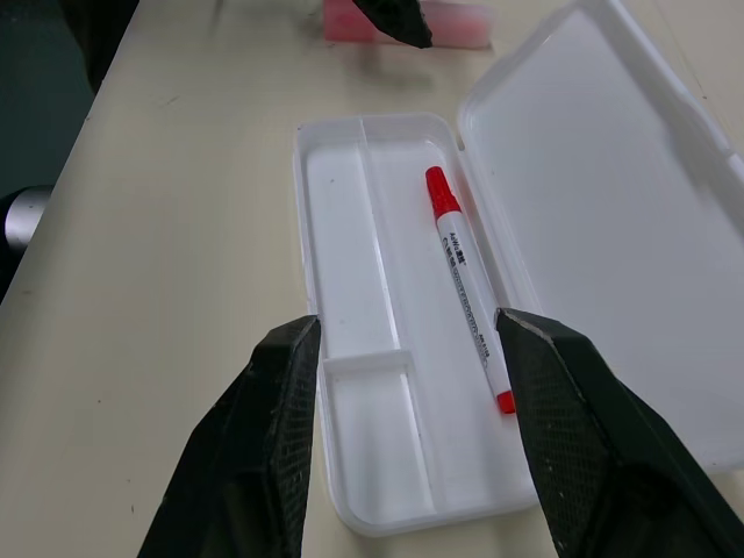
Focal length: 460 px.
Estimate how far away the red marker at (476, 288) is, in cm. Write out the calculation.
Physical size ≈ 1.5 cm
Edges: (458, 295), (489, 284)
Size in the image = sqrt((489 - 458)^2 + (295 - 284)^2) = 33 px
Distance = focal length * physical size / size in the image = 460 * 1.5 / 33 = 20.9 cm
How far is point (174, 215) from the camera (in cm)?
22.7
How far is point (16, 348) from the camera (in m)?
0.190
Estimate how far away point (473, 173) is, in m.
0.238
